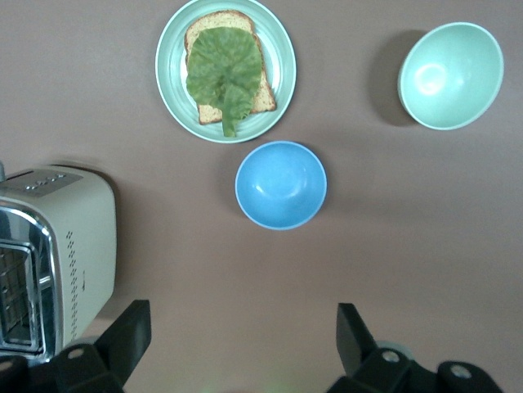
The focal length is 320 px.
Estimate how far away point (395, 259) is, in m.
0.56
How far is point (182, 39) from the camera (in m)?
0.45
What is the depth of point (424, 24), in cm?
45.0
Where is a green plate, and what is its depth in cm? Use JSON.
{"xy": [276, 45], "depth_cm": 44.9}
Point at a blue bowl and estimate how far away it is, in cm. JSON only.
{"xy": [280, 178], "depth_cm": 51.1}
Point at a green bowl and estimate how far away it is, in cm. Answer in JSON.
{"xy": [451, 74], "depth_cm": 45.8}
